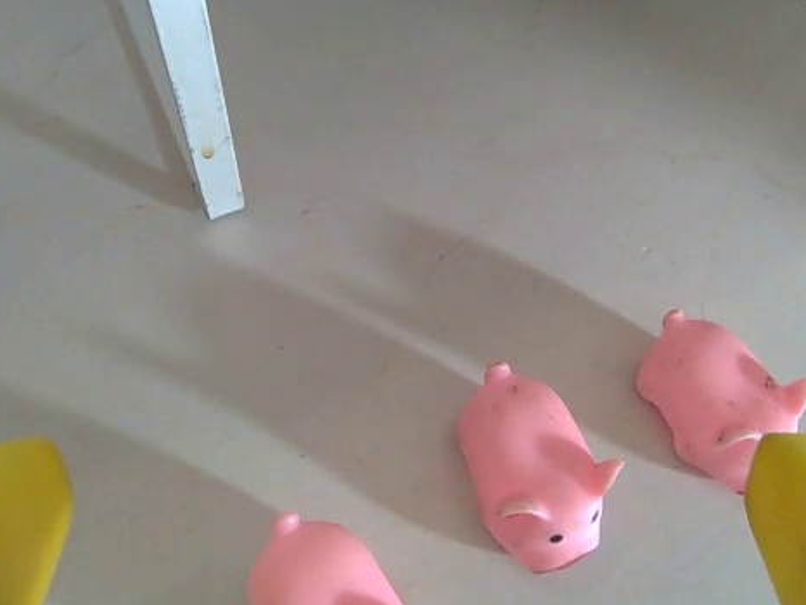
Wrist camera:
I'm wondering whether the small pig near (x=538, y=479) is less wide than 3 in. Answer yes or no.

yes

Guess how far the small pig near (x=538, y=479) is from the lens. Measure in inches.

6 in

